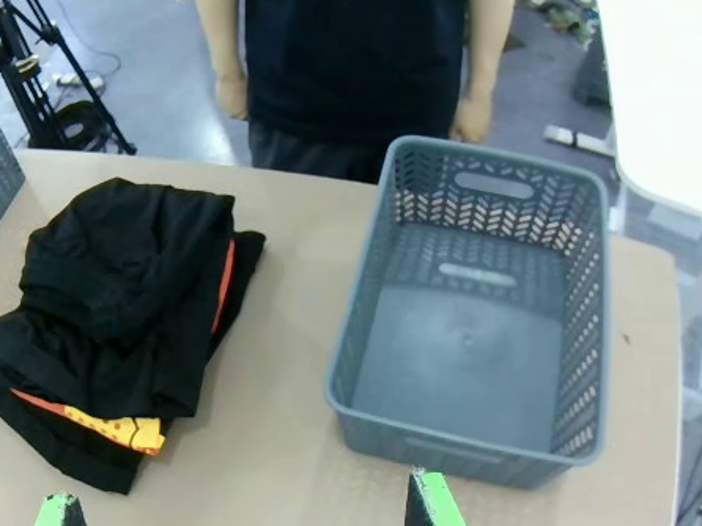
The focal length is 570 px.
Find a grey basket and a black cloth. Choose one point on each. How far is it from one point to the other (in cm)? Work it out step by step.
Grey basket: at (469, 369), depth ≈ 55.5 cm
Black cloth: at (109, 336), depth ≈ 49.6 cm
Gap across the image ≈ 34.6 cm
Depth gap = 55.5 - 49.6 = 5.9 cm
Straight-line distance = √(gap across the image² + depth gap²) = √(34.6² + 5.9²) = 35.1 cm
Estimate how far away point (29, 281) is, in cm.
55.0
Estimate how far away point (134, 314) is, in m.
0.50
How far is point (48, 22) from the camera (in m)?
1.43
